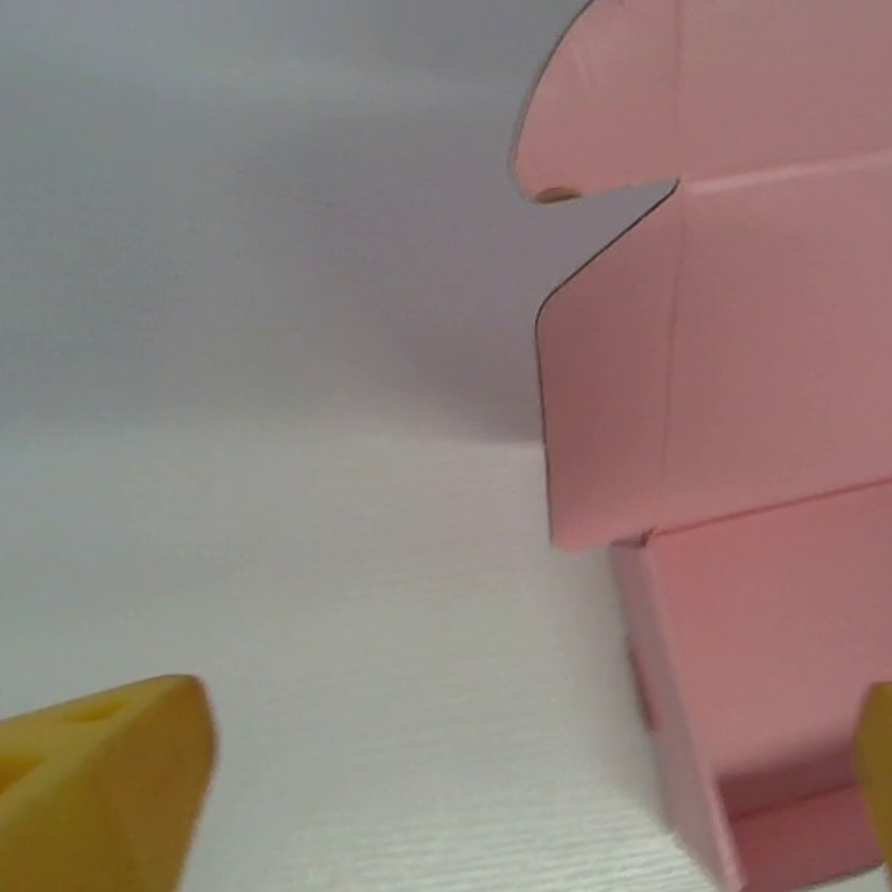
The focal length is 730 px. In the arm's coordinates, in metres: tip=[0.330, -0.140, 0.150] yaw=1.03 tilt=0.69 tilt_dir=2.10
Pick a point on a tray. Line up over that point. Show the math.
Tray: pixel (839, 632)
Where the gripper would land: (381, 618)
Error right in the picture ≈ 0.141 m
Error up in the picture ≈ -0.006 m
Picture right, in the arm's axes = (cos(yaw), sin(yaw)) = (cos(1.03), sin(1.03)) = (0.515, 0.857)
Picture up, in the arm's axes = (-sin(yaw), cos(yaw)) = (-0.857, 0.515)
Move = error right × picture right + error up × picture up = 0.141 × (0.515, 0.857) + (-0.006) × (-0.857, 0.515) = (0.078, 0.118) m
Goal = tip + move = (0.330, -0.140) + (0.078, 0.118) = (0.408, -0.022) m
Length of the move = √(0.078² + 0.118²) = 0.141 m
Lined up to begin with (within 0.02 m)? 0.141 ≥ 0.02, so no
